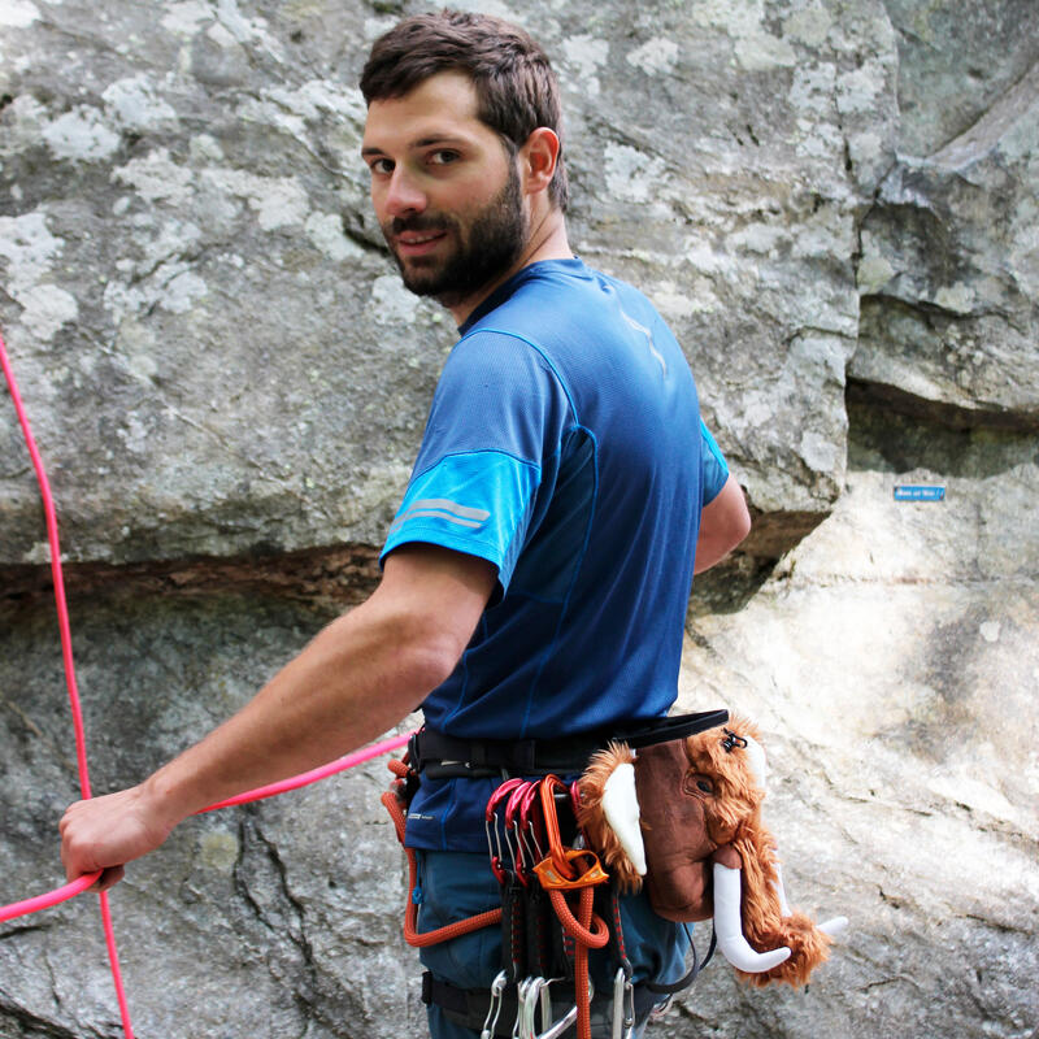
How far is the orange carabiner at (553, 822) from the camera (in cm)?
133.8
